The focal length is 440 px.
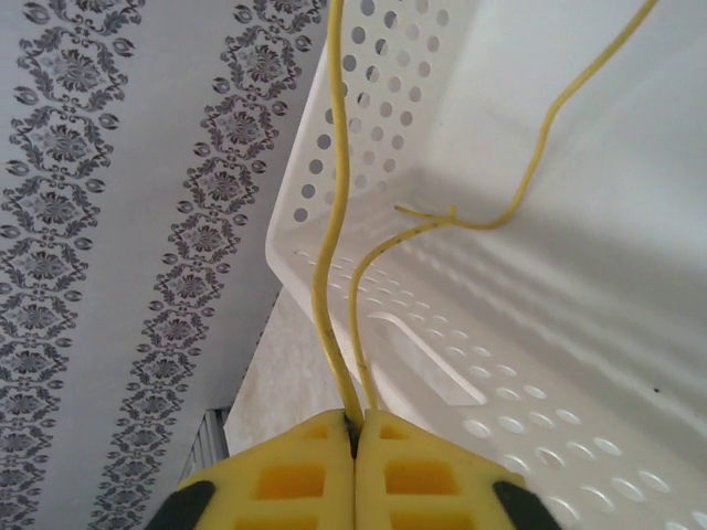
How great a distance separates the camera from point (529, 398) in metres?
0.158

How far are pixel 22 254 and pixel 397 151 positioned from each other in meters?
0.347

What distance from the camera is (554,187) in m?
0.193

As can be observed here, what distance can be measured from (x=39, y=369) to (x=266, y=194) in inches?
11.75

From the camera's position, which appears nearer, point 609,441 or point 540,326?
point 609,441

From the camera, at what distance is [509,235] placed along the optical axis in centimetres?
21.0

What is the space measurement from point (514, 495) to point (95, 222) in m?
0.428

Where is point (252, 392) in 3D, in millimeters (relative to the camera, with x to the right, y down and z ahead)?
(-105, 127, 449)

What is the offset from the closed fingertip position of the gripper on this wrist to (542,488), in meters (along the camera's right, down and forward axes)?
(0.051, 0.024, 0.024)

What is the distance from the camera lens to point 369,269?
24.0 centimetres

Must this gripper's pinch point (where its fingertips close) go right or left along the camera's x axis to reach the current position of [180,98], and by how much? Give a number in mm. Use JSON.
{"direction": "left", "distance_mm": 148}

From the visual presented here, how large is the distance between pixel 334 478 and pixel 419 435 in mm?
20

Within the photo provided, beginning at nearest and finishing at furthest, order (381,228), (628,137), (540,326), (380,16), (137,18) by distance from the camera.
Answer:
1. (628,137)
2. (540,326)
3. (380,16)
4. (381,228)
5. (137,18)

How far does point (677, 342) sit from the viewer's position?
0.484 ft

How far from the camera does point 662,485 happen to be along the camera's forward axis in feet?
0.420

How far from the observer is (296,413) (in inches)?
14.24

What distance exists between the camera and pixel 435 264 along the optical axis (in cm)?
24.9

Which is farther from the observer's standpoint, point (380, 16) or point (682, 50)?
point (380, 16)

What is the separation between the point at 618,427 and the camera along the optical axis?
0.498ft

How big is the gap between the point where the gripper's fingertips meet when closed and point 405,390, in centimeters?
5.6

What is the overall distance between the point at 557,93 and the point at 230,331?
42.8cm

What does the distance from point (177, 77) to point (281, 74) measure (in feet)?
0.290

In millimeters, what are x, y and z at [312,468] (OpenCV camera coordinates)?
(-7, 32, 71)

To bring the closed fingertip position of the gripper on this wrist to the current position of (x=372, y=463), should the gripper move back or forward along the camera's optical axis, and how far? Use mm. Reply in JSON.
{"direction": "back", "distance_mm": 24}

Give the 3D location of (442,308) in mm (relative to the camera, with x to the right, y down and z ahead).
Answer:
(44, 19, 216)

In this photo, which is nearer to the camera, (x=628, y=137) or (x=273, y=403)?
(x=628, y=137)

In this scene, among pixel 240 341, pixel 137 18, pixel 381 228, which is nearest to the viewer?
pixel 381 228
